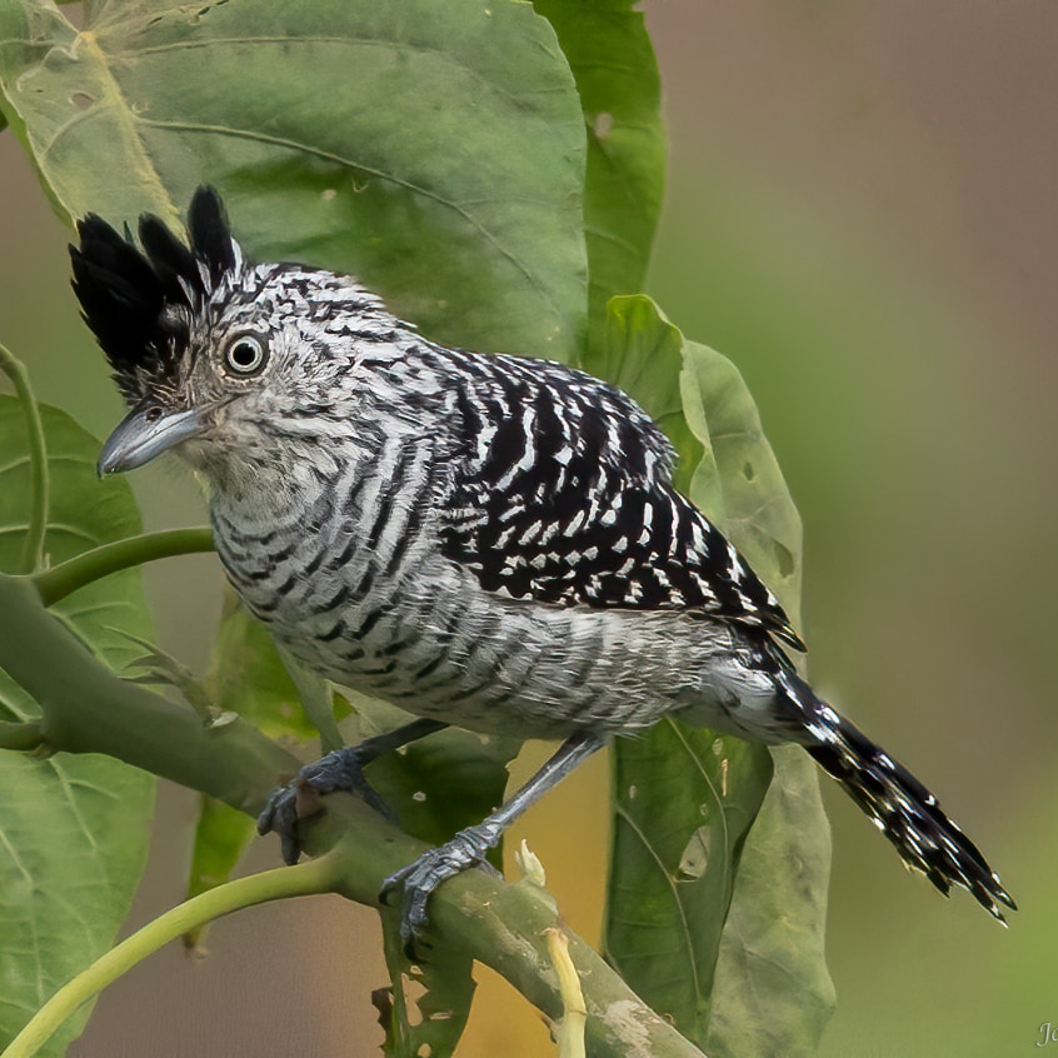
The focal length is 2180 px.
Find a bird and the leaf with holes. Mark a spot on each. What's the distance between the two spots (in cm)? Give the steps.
Bird: at (457, 535), depth ≈ 28.0 cm
Leaf with holes: at (707, 773), depth ≈ 29.9 cm
Gap in the image plane ≈ 4.8 cm
Depth gap = 29.9 − 28.0 = 1.9 cm
Total distance = √(gap in the image plane² + depth gap²) = √(4.8² + 1.9²) = 5.2 cm
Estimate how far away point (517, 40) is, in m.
0.27
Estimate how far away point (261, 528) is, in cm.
27.8
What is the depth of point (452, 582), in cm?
27.9
